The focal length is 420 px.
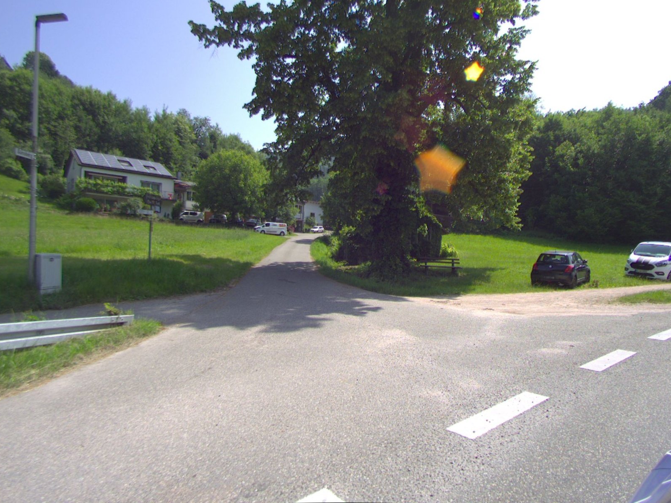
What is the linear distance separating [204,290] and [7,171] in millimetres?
65273

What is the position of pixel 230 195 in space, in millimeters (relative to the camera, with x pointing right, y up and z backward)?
(-15482, 7984, -61786)

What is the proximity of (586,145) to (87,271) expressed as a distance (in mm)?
53446

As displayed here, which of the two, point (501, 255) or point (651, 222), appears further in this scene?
point (651, 222)

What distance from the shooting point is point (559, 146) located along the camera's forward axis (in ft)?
167

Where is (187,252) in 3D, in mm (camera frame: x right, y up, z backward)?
(-7601, -62, -21637)

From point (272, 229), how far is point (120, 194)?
21.2 metres

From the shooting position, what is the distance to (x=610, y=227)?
4900 centimetres

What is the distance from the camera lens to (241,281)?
15.5 m

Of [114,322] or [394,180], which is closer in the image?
[114,322]

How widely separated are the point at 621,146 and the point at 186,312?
55.0 m

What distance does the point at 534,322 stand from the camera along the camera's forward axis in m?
8.63

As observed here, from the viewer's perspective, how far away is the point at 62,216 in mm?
48190

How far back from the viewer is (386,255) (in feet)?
67.7

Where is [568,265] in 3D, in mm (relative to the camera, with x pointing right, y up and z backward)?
(9375, -550, -16539)

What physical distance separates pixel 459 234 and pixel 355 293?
37.3 meters

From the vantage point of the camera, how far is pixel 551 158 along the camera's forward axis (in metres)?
52.9

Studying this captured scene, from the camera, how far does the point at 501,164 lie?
54.5 feet

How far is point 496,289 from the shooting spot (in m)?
15.2

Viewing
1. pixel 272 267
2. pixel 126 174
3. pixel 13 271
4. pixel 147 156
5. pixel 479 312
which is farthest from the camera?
pixel 147 156

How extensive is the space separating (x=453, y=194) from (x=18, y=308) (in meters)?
16.3

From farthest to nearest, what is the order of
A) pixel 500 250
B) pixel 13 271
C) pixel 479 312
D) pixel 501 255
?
pixel 500 250
pixel 501 255
pixel 13 271
pixel 479 312

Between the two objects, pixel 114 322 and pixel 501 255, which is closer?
pixel 114 322
